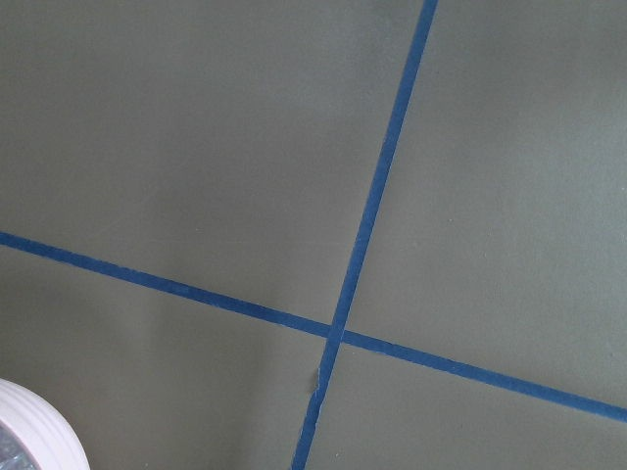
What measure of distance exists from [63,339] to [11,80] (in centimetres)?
20.4

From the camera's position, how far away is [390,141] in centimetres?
34.4

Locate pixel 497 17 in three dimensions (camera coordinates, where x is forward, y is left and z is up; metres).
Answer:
(0.345, -0.139, 0.165)

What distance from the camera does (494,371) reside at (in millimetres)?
341

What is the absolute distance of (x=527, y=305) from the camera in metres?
0.34

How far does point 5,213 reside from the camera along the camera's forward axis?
0.35 m

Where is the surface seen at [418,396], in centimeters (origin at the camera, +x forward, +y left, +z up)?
(34.1, -7.8, -12.2)

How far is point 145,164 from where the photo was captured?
34.7 cm

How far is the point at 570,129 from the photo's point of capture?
0.34 m

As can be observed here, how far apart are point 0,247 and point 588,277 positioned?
1.472 ft

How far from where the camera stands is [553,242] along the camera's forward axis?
0.34m

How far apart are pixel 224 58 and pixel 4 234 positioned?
0.22 m

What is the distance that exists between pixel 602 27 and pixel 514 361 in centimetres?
26.3

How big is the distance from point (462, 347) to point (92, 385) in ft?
0.93

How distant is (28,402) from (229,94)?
0.25m

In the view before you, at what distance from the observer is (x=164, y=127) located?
34.7cm

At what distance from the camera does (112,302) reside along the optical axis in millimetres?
346

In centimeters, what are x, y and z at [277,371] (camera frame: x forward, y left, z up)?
(34.3, 2.8, -10.5)
